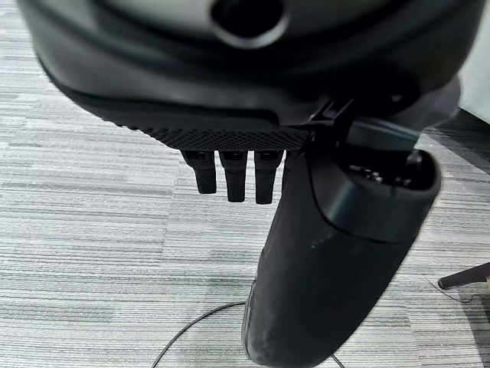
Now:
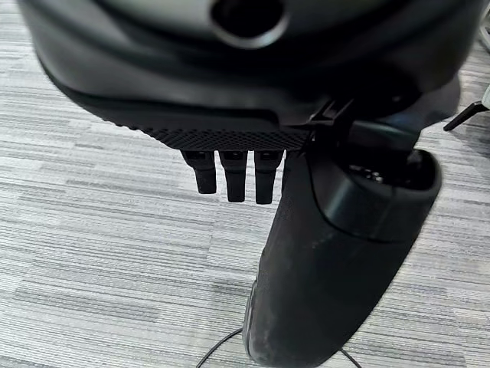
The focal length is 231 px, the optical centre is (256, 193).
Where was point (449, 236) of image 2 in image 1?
hidden
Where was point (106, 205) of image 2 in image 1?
[48, 206]
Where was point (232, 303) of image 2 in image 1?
[190, 294]
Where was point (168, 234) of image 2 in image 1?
[119, 231]
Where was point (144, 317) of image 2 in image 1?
[98, 318]
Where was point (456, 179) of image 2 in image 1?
hidden
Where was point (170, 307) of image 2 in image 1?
[125, 305]
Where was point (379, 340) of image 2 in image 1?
hidden
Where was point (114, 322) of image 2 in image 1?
[65, 327]
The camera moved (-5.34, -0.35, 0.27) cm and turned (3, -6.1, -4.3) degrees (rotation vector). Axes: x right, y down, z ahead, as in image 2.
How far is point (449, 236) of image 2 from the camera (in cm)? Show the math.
Same point in image 1: hidden, so can't triangulate
Estimated depth ≈ 59.6 cm
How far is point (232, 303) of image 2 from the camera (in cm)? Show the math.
Same point in image 1: (190, 294)
Lens distortion: small
With the camera's turn undone = (190, 294) rotated by (-3, 6.1, 4.3) degrees = (207, 301)
Disparity in x = 207 − 232 = -25 px
Pixels from centre = 207 − 256 = -49 px
Depth = (focal length × move right − pixels from centre × move ahead) / disparity = (231 × (-5.34) − (-49) × 0.27) / (-25) = (-1233.54 − (-13.23)) / (-25) = -1220.31 / (-25) = 48.8 cm
